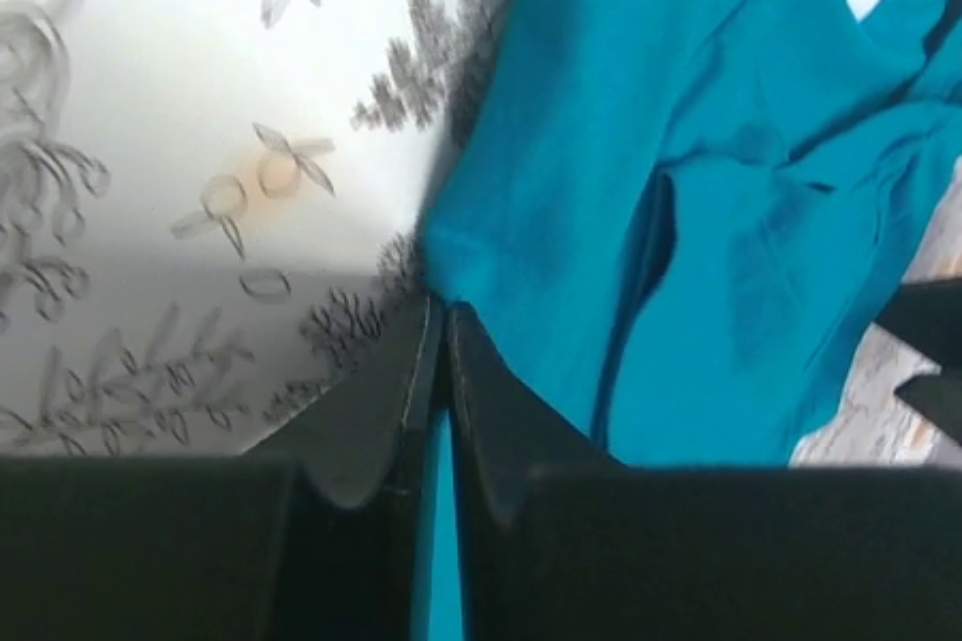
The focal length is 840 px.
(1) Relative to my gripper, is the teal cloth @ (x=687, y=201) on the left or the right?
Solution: right
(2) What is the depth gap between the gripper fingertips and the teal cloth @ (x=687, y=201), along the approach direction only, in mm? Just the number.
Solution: 43
